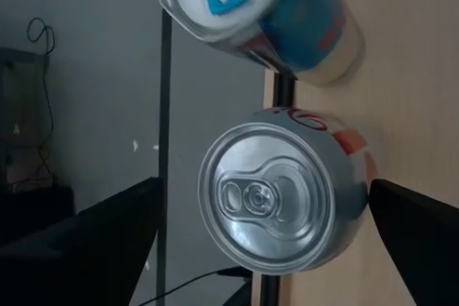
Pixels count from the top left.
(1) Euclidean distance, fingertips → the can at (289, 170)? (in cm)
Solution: 2.0 cm.
